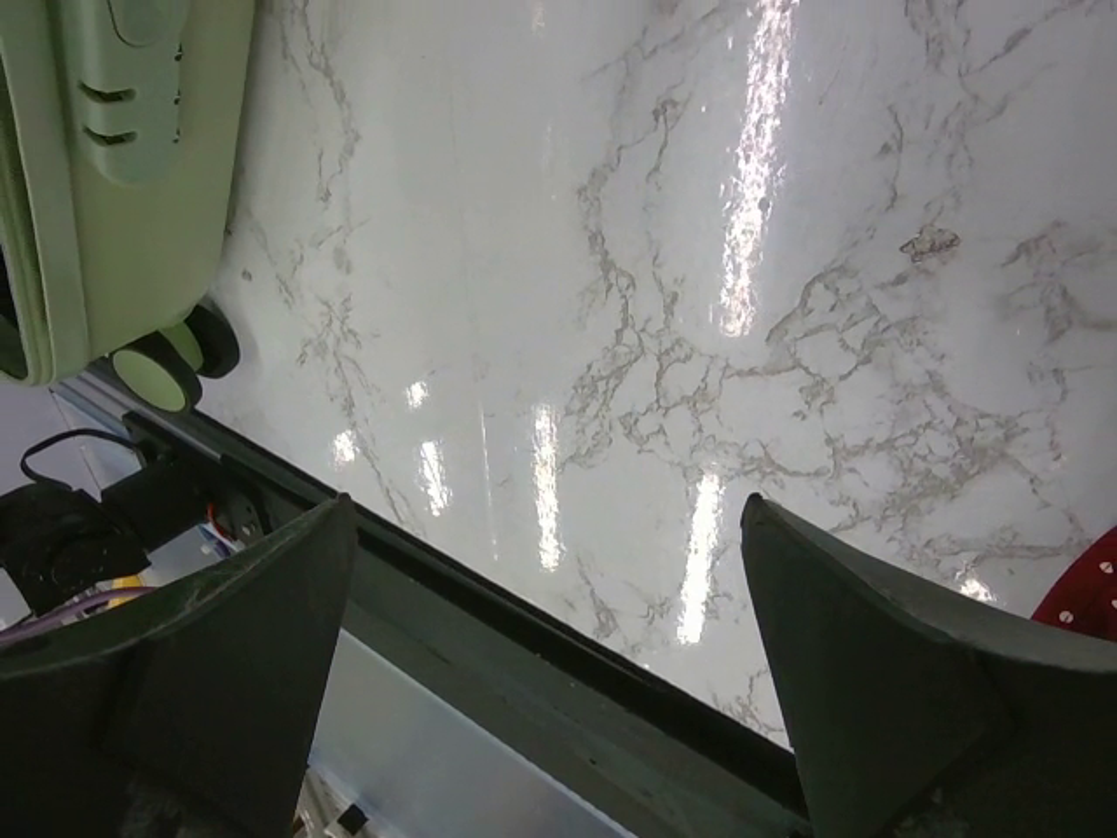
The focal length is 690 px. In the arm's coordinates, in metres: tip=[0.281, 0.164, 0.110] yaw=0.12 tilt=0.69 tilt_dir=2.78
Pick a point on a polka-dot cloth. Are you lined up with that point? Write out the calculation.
Polka-dot cloth: at (1079, 603)
Going straight down, the gripper lands at: (733, 348)
Gap right in the picture: about 0.106 m
Gap up in the picture: about -0.033 m
Picture right, in the arm's axes = (cos(yaw), sin(yaw)) = (cos(0.12), sin(0.12)) = (0.993, 0.120)
Picture up, in the arm's axes = (-sin(yaw), cos(yaw)) = (-0.120, 0.993)
Move = gap right * picture right + gap up * picture up = 0.106 * (0.993, 0.120) + (-0.033) * (-0.120, 0.993) = (0.109, -0.020) m
New position = tip + move = (0.281, 0.164) + (0.109, -0.020) = (0.390, 0.144) m
Distance to move = sqrt(0.109^2 + (-0.020)^2) = 0.111 m
Lined up (within 0.02 m)? 0.111 >= 0.02, so no
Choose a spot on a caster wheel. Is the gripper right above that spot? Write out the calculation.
Caster wheel: at (149, 365)
Going straight down, the gripper lands at: (733, 348)
Gap right in the picture: about -0.318 m
Gap up in the picture: about -0.083 m
Picture right, in the arm's axes = (cos(yaw), sin(yaw)) = (cos(0.12), sin(0.12)) = (0.993, 0.120)
Picture up, in the arm's axes = (-sin(yaw), cos(yaw)) = (-0.120, 0.993)
Move = gap right * picture right + gap up * picture up = -0.318 * (0.993, 0.120) + (-0.083) * (-0.120, 0.993) = (-0.306, -0.121) m
New position = tip + move = (0.281, 0.164) + (-0.306, -0.121) = (-0.025, 0.043) m
Distance to move = sqrt((-0.306)^2 + (-0.121)^2) = 0.329 m
Lined up (within 0.02 m)? 0.329 >= 0.02, so no
